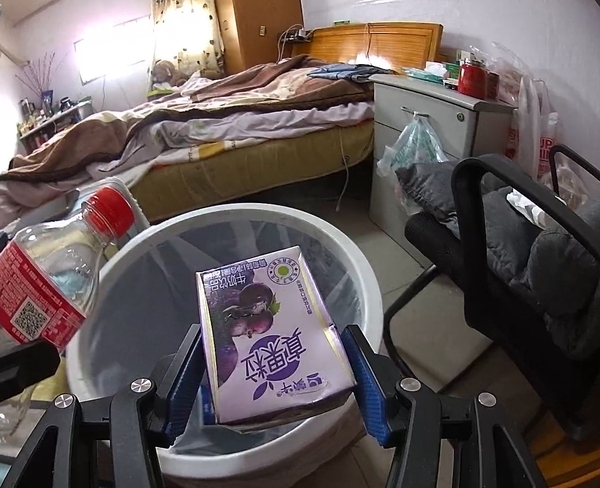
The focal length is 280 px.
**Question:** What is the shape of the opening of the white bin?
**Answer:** The opening of the white bin is round.

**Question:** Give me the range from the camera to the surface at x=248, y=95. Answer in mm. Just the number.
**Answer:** 1228

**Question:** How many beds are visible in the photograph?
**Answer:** One bed

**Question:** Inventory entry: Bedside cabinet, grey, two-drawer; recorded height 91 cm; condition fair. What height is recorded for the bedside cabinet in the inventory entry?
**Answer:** 91 cm

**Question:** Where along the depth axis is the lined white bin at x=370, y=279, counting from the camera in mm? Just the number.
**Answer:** 185

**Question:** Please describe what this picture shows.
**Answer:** A gripper holds a purple and white carton over a lined white bin in a bedroom, with a bed, a grey bedside cabinet, a black chair and a red-capped bottle nearby.

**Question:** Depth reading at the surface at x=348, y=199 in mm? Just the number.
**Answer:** 1105

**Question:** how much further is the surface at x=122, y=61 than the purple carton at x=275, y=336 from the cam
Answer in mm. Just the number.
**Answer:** 1745

